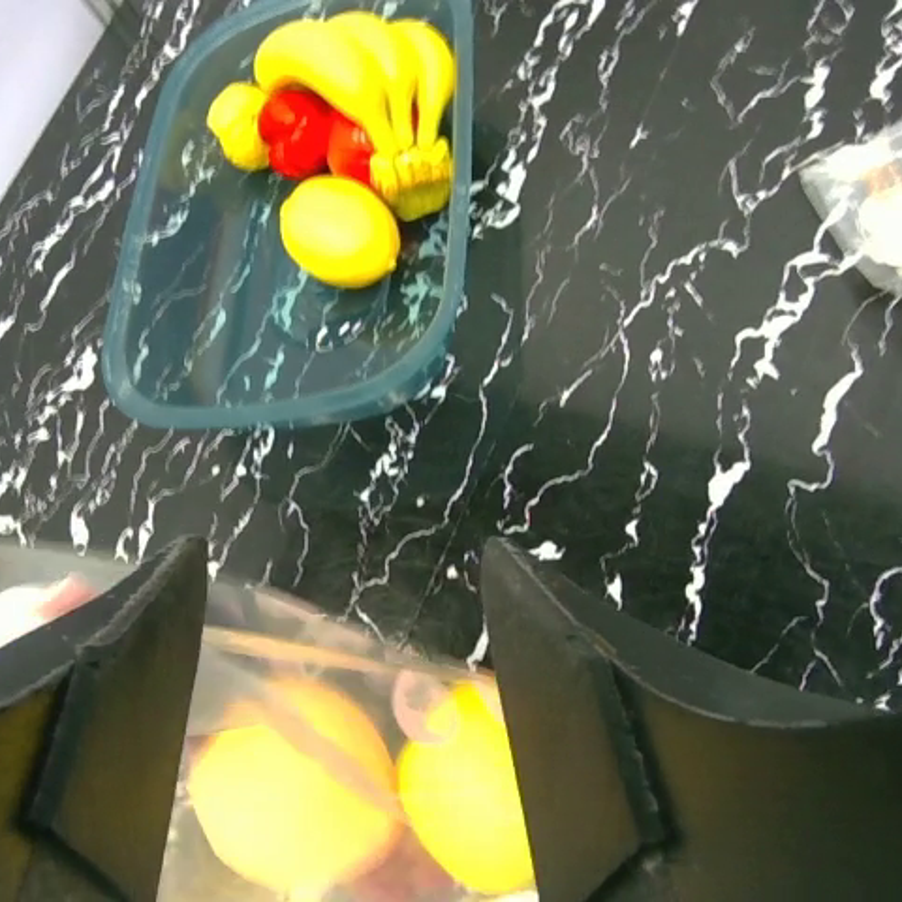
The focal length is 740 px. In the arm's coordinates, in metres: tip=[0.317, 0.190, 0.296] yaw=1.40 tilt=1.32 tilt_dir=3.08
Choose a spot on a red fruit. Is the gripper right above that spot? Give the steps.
Red fruit: at (350, 149)
Spot straight below the gripper: (555, 700)
Error right in the picture ≈ -0.083 m
Error up in the picture ≈ 0.350 m
Picture right, in the arm's axes = (cos(yaw), sin(yaw)) = (cos(1.40), sin(1.40)) = (0.170, 0.985)
Picture up, in the arm's axes = (-sin(yaw), cos(yaw)) = (-0.985, 0.170)
Move = error right × picture right + error up × picture up = -0.083 × (0.170, 0.985) + 0.350 × (-0.985, 0.170) = (-0.359, -0.022) m
Target = tip + move = (0.317, 0.190) + (-0.359, -0.022) = (-0.042, 0.168) m
Distance to move = √((-0.359)² + (-0.022)²) = 0.360 m
Lined up (within 0.02 m)? 0.360 ≥ 0.02, so no
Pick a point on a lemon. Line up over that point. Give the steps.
Lemon: at (337, 226)
Spot straight below the gripper: (555, 700)
Error right in the picture ≈ -0.092 m
Error up in the picture ≈ 0.287 m
Picture right, in the arm's axes = (cos(yaw), sin(yaw)) = (cos(1.40), sin(1.40)) = (0.170, 0.985)
Picture up, in the arm's axes = (-sin(yaw), cos(yaw)) = (-0.985, 0.170)
Move = error right × picture right + error up × picture up = -0.092 × (0.170, 0.985) + 0.287 × (-0.985, 0.170) = (-0.298, -0.042) m
Target = tip + move = (0.317, 0.190) + (-0.298, -0.042) = (0.019, 0.148) m
Distance to move = √((-0.298)² + (-0.042)²) = 0.301 m
Lined up already (within 0.02 m)? 0.301 ≥ 0.02, so no
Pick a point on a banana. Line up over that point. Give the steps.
Banana: at (312, 55)
Spot straight below the gripper: (555, 700)
Error right in the picture ≈ -0.089 m
Error up in the picture ≈ 0.388 m
Picture right, in the arm's axes = (cos(yaw), sin(yaw)) = (cos(1.40), sin(1.40)) = (0.170, 0.985)
Picture up, in the arm's axes = (-sin(yaw), cos(yaw)) = (-0.985, 0.170)
Move = error right × picture right + error up × picture up = -0.089 × (0.170, 0.985) + 0.388 × (-0.985, 0.170) = (-0.397, -0.022) m
Target = tip + move = (0.317, 0.190) + (-0.397, -0.022) = (-0.080, 0.168) m
Distance to move = √((-0.397)² + (-0.022)²) = 0.398 m
Lined up already (within 0.02 m)? 0.398 ≥ 0.02, so no
